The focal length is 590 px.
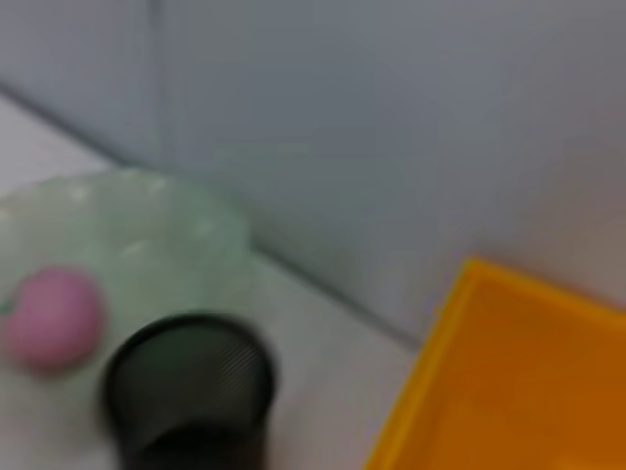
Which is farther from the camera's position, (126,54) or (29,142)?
(29,142)

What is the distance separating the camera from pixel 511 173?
1.112ft

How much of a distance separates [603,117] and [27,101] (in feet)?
1.984

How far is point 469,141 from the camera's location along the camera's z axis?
0.345 m

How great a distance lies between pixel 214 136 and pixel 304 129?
100mm

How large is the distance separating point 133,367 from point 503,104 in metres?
0.239

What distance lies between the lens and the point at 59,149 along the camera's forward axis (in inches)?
23.64

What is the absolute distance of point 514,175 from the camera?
0.338m

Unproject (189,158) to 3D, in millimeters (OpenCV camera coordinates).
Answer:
(-114, -69, 522)

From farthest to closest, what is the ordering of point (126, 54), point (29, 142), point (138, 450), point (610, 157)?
point (29, 142)
point (126, 54)
point (610, 157)
point (138, 450)

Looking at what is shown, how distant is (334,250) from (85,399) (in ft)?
0.668

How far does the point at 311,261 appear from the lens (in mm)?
488

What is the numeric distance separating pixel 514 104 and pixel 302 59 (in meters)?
0.144

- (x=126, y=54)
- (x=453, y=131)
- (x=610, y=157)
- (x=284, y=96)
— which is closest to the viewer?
(x=610, y=157)

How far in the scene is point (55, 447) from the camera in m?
0.361

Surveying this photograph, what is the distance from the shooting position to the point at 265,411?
0.278 meters

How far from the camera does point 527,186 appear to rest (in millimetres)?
337

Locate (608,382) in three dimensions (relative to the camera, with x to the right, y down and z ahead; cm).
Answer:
(17.0, 8.6, 35.1)

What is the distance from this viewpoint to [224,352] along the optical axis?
0.316 meters

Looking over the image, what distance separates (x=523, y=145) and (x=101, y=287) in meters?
0.320

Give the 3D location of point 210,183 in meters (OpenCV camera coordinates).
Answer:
(-0.095, -0.046, 0.520)

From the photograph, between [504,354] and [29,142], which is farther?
[29,142]

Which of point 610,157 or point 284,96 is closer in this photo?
point 610,157
